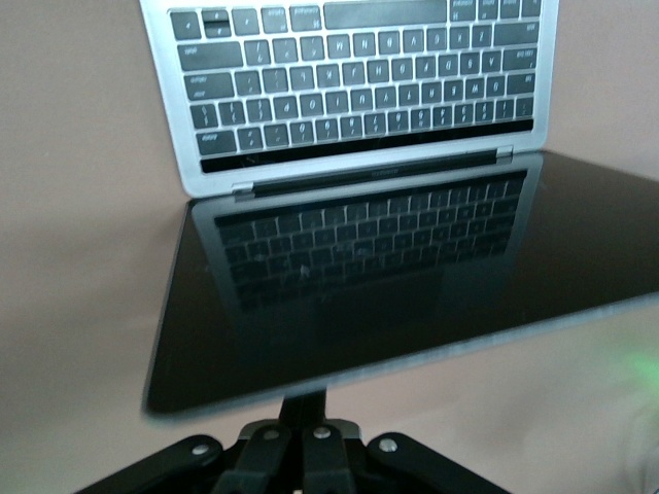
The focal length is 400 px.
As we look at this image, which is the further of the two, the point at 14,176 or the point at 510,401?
the point at 510,401

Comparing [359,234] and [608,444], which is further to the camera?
[608,444]

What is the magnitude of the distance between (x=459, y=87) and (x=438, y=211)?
129 mm

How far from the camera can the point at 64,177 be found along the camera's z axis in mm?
268

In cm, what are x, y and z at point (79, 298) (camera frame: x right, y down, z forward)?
(-19.0, 3.6, 29.7)

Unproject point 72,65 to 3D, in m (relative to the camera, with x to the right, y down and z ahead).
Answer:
(-0.164, -0.117, 0.249)

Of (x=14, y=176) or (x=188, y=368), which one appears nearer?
(x=188, y=368)

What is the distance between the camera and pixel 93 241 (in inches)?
11.27

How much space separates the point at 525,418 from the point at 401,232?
0.38 metres

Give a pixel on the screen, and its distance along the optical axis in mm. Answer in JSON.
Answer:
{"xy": [360, 279], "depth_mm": 175}

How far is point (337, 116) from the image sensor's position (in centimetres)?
29.5

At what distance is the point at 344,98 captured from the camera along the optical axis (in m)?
0.29

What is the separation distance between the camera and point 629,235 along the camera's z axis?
0.19 meters

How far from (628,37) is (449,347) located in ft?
1.19

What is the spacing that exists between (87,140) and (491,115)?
0.990 ft

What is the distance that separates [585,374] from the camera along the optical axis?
467 millimetres

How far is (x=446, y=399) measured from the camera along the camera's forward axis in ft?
1.39

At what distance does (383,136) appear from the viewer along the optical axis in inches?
12.11
